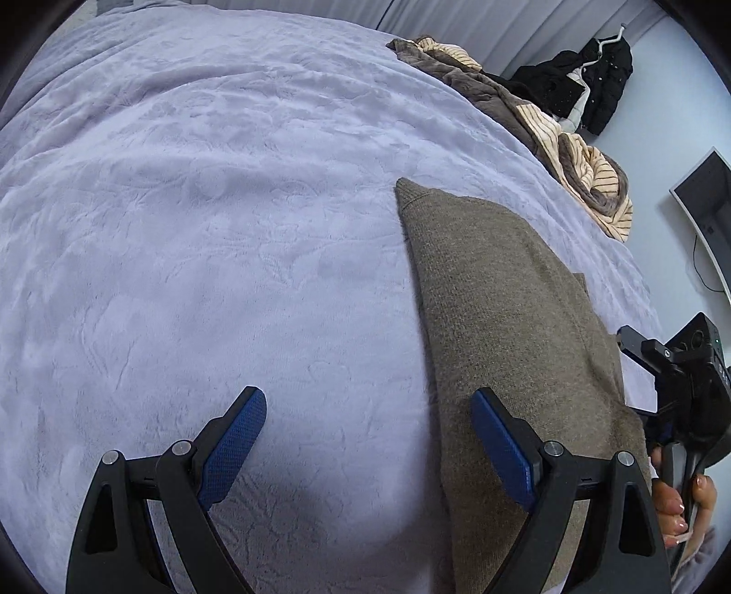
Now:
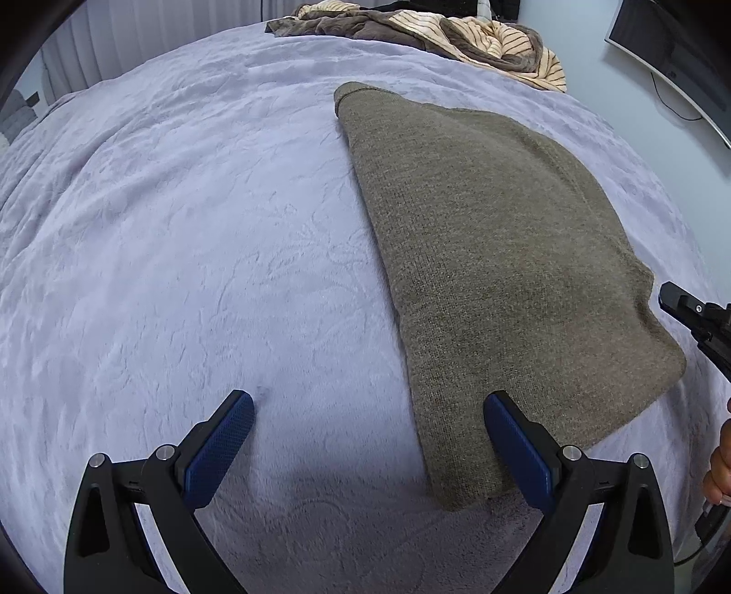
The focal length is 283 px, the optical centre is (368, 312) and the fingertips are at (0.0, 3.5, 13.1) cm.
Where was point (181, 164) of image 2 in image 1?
[307, 180]
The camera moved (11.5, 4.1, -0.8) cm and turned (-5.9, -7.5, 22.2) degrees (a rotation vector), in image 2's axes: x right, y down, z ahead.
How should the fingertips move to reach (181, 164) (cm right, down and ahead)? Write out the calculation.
Same point in image 1: (307, 180)
Lens distortion: too large to triangulate
Depth by eye: about 18.7 cm
Right of the camera: about -16.8 cm
Down from the camera: about -13.3 cm
From the fingertips = (right, down, depth) - fingertips = (-16.8, -13.3, 18.7) - (0.0, 3.5, 13.1) = (-16.8, -16.8, 5.6) cm
Between the fingers? no
